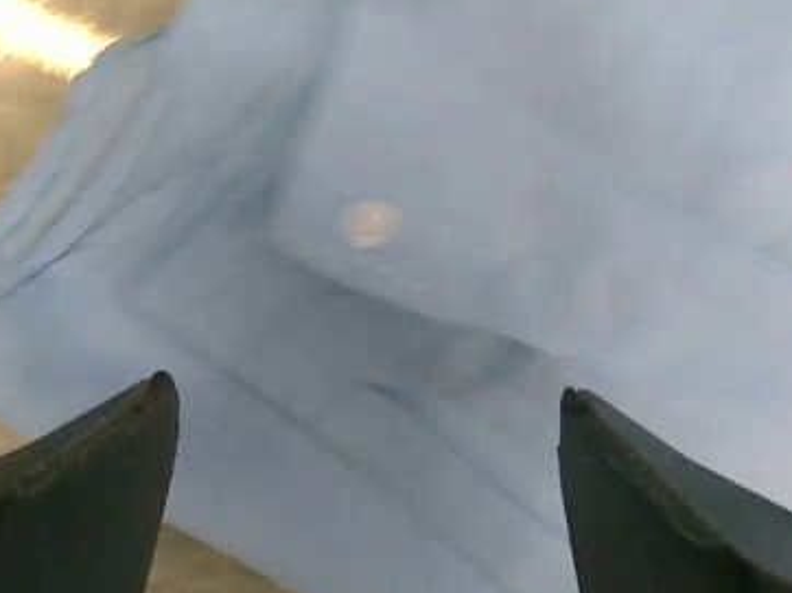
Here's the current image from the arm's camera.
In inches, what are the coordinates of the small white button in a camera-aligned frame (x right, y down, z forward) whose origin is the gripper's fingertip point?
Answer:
-0.1, -1.5, 3.0
